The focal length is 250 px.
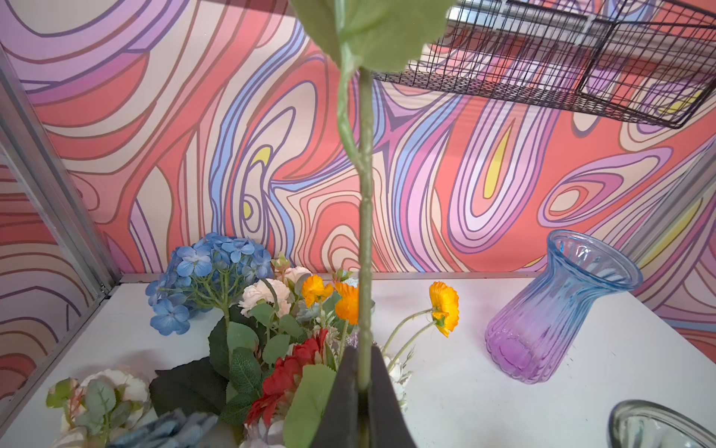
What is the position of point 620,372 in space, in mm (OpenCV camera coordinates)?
(457, 250, 440)

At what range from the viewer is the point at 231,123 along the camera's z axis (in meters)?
0.394

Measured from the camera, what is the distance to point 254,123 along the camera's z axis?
40.0 cm

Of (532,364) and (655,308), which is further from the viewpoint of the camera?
(655,308)

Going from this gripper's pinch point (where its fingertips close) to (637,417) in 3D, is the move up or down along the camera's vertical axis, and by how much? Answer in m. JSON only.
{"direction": "down", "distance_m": 0.081}

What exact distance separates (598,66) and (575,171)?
187 millimetres

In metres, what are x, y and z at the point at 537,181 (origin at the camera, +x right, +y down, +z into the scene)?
(0.372, -0.076, 0.524)

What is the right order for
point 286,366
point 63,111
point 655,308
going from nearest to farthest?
point 286,366 → point 63,111 → point 655,308

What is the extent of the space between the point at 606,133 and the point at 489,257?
31.9cm

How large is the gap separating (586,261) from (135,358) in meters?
0.657

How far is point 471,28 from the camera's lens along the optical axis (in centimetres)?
36.8

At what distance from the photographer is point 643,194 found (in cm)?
57.4

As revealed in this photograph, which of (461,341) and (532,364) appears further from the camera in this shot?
(461,341)

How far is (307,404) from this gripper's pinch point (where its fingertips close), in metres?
0.170

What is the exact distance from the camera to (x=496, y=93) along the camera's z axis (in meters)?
0.409

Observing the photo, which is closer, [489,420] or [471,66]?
[489,420]

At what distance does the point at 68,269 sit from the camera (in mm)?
424

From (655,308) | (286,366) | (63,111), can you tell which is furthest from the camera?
(655,308)

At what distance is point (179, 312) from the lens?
350 millimetres

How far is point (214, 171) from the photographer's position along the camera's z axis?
1.404 feet

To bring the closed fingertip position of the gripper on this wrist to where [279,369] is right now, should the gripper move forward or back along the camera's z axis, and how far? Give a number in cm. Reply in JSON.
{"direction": "forward", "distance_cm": 12.6}

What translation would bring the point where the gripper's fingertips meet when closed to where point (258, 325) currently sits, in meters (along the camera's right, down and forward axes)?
(-0.152, 0.096, 0.281)

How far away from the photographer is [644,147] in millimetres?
512

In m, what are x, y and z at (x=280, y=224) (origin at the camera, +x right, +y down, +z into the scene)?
(-0.158, 0.008, 0.495)

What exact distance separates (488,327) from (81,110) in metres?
0.710

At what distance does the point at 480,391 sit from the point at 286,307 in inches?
12.63

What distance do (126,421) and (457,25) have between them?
2.053ft
